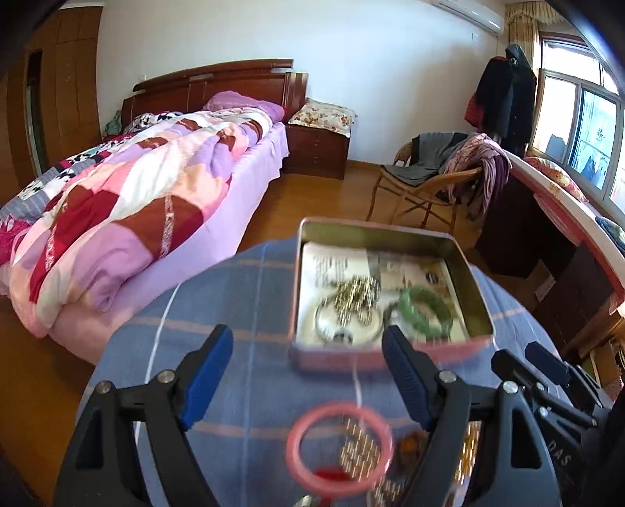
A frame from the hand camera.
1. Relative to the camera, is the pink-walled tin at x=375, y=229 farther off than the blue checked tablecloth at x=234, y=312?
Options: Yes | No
Yes
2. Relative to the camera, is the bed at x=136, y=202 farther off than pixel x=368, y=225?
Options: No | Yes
Yes
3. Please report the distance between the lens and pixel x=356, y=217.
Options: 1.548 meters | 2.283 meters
1.548 meters
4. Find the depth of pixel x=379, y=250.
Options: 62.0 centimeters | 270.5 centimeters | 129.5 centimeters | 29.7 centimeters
29.7 centimeters
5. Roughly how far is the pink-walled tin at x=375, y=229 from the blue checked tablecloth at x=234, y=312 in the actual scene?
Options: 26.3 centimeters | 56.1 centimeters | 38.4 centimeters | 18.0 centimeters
18.0 centimeters
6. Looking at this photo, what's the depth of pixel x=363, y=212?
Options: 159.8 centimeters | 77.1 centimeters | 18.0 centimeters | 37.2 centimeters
159.8 centimeters
